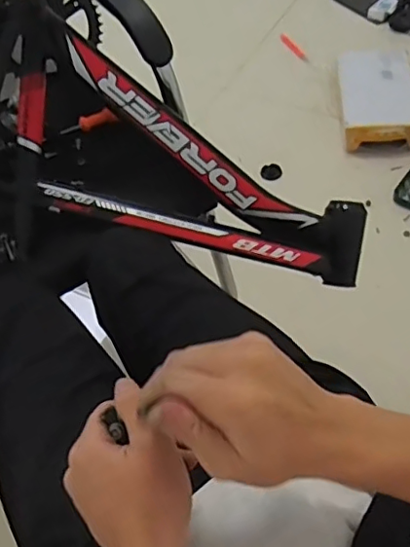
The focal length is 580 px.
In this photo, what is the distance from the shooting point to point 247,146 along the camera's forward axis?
1.509 metres

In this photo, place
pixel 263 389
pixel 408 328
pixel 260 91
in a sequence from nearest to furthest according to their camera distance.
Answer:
pixel 263 389
pixel 408 328
pixel 260 91

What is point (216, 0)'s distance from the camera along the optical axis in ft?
6.644

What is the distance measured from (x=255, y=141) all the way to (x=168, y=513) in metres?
1.250

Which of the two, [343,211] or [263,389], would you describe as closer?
[263,389]

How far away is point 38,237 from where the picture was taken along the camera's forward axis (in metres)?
0.787

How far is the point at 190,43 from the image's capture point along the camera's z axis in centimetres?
189.1

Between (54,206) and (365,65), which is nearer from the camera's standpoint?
(54,206)

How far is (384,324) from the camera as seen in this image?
1.180 meters

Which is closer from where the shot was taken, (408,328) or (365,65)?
(408,328)

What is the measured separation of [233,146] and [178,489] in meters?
1.253

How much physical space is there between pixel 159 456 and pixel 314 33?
169.7cm

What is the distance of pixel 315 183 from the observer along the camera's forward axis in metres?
1.425

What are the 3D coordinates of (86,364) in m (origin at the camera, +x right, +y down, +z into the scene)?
(-0.117, 0.090, 0.575)

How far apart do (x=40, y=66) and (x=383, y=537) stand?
0.682 meters

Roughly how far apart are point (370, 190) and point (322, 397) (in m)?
1.110

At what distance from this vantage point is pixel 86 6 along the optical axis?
2.667ft

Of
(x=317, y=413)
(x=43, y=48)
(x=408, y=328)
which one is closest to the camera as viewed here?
(x=317, y=413)

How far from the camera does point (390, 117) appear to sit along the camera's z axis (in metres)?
1.468

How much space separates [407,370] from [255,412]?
92.0 centimetres

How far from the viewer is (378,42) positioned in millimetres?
1644

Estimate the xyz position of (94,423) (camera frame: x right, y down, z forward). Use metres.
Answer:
(-0.074, 0.101, 0.394)

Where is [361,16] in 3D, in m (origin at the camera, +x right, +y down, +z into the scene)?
(0.495, -0.814, 1.792)
